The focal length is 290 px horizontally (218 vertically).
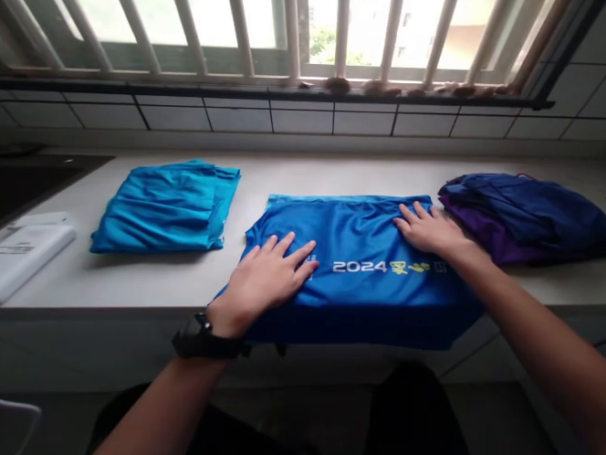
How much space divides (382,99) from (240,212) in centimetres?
45.5

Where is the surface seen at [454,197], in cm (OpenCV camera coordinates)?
(27.0, -6.9, 47.8)

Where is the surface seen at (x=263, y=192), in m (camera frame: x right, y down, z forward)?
(-0.086, -0.105, 0.644)

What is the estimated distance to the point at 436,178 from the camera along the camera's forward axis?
0.655 m

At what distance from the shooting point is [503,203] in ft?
1.354

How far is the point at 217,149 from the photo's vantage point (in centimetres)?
75.3

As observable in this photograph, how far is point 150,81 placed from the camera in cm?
61.1

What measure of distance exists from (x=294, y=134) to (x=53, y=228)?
0.505m

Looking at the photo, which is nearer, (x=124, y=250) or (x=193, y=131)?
(x=124, y=250)

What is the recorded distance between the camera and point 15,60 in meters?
0.598

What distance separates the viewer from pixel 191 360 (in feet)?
0.949

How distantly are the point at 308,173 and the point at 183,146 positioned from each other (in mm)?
339

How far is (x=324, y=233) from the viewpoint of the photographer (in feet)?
1.531

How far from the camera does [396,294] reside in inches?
14.65

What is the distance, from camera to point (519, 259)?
39.7 cm

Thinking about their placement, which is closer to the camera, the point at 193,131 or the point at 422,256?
the point at 422,256

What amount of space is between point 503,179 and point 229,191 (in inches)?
18.82

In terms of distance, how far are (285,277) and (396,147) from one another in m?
0.559

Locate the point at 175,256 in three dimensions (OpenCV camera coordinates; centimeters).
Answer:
(-17.8, 5.1, 44.9)

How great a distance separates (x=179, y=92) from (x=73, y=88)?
0.227 metres
